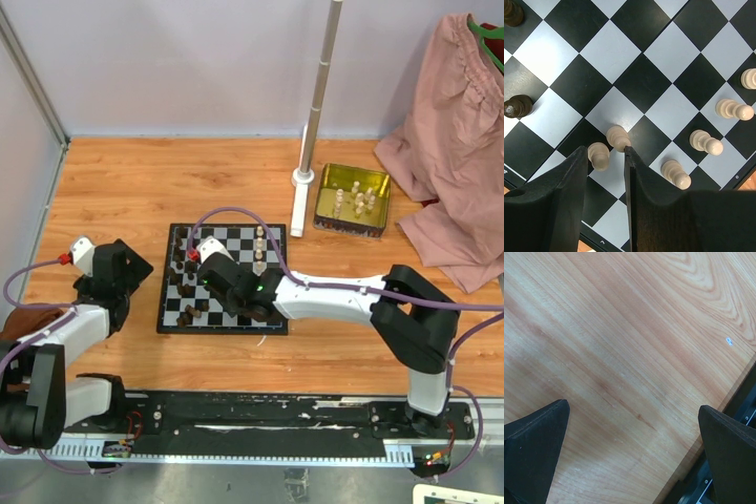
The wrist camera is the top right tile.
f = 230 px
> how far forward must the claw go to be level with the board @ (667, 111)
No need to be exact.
The board @ (667, 111) is 4 cm ahead.
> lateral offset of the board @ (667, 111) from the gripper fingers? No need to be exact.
Close to 5 cm right.
